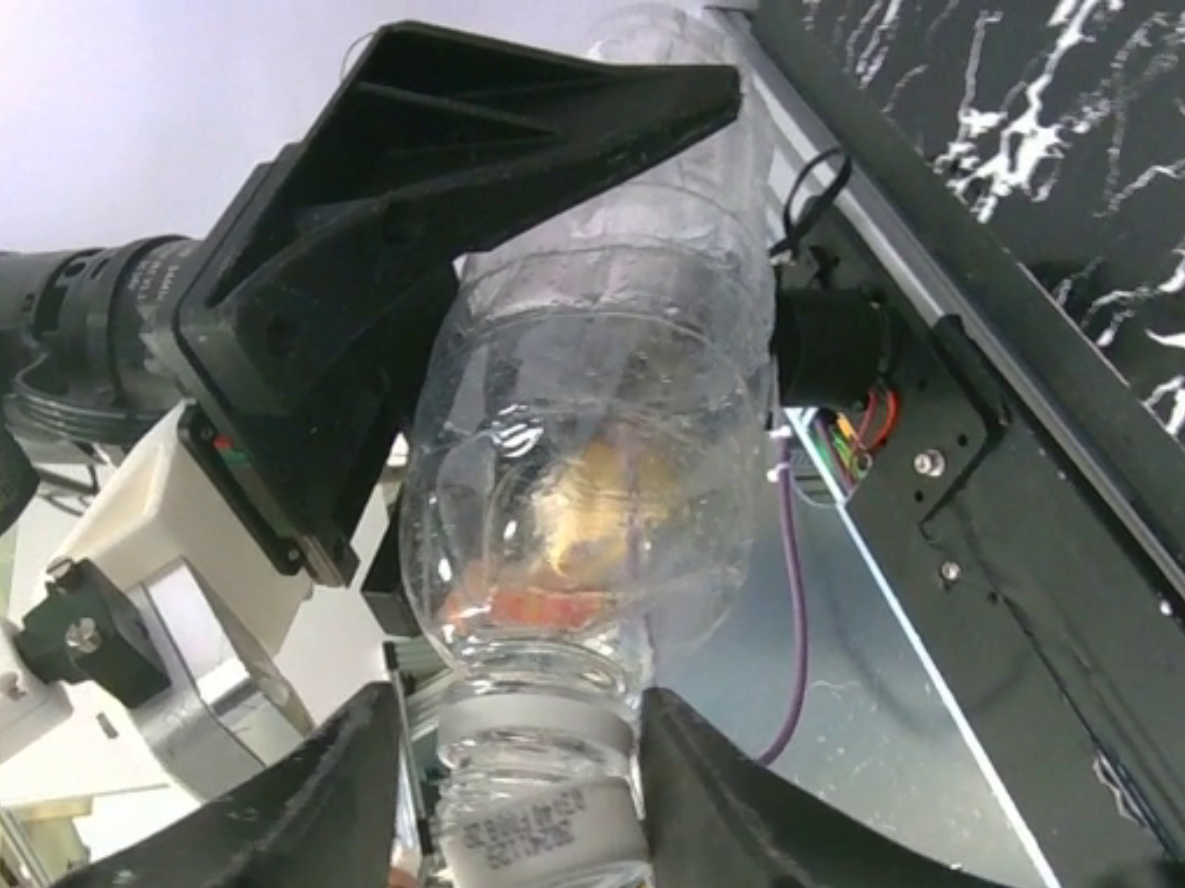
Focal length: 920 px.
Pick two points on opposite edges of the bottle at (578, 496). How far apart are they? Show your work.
Real size ≈ 6.4 cm
Edges: (408, 476), (758, 519)
Size in the image = √((758 - 408)² + (519 - 476)²) = 353 px
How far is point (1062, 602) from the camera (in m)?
0.40
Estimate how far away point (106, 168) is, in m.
0.63
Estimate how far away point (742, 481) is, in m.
0.17
